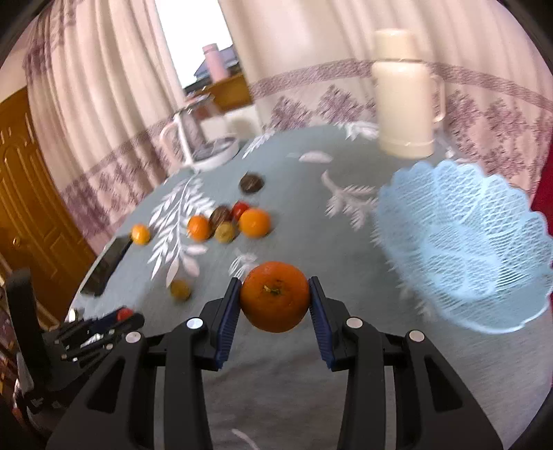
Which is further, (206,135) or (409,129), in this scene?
(206,135)

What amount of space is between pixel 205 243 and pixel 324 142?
13.12 inches

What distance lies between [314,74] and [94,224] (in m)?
1.670

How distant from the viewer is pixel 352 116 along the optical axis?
52.6 cm

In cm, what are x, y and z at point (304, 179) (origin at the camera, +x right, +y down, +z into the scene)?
(5.0, -8.1, 34.9)

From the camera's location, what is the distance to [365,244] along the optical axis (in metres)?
0.218

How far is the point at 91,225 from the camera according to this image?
45.68 inches

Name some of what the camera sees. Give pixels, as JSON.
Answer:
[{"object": "light blue lace basket", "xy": [462, 242]}]

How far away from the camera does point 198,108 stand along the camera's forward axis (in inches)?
18.05

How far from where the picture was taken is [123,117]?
24.86 inches

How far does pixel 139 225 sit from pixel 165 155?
0.531 m

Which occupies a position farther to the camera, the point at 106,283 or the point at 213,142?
the point at 213,142

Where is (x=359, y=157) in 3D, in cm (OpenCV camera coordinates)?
(15.8, -13.1, 36.0)

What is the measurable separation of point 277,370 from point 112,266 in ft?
1.169

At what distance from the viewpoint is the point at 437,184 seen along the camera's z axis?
0.669ft

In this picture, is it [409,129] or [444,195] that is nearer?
[444,195]

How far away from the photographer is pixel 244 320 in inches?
7.57

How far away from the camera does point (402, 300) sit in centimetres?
15.8
